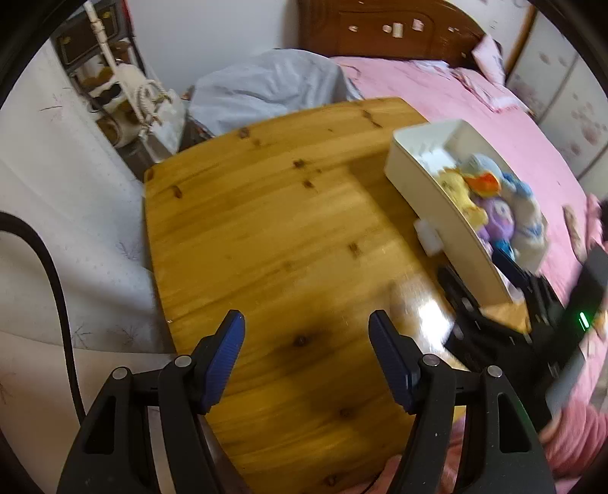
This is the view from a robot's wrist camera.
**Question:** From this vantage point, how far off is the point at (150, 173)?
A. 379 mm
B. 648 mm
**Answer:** A

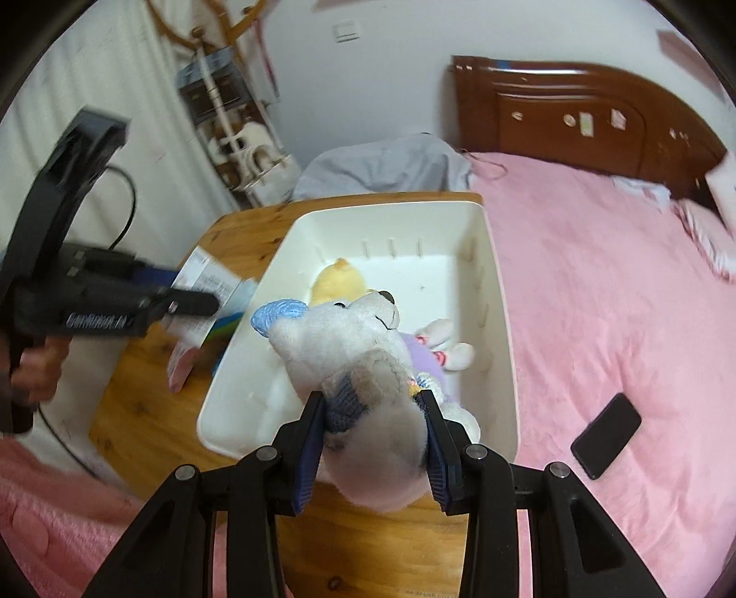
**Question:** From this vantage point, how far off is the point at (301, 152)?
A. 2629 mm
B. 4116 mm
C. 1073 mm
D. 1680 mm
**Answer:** C

